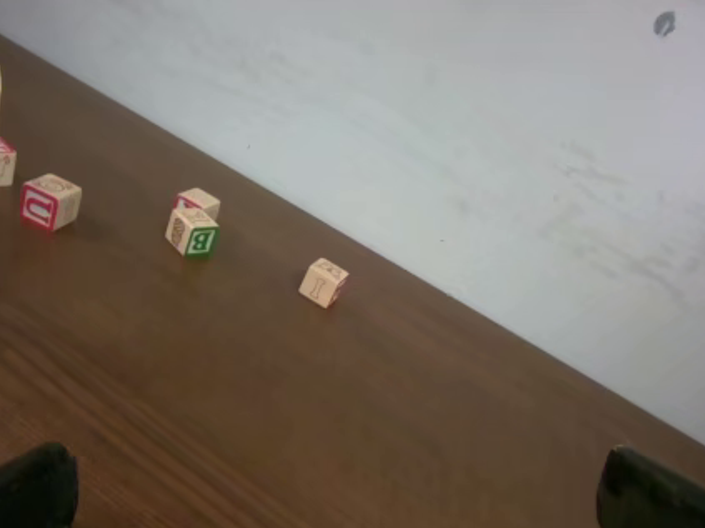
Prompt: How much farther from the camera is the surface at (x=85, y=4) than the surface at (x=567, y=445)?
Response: 21.0 cm.

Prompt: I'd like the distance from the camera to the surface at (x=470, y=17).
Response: 54.8 cm.

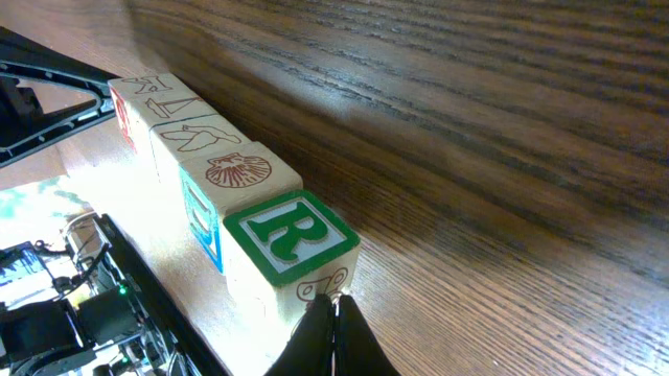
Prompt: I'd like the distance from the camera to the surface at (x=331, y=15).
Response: 9.3 cm.

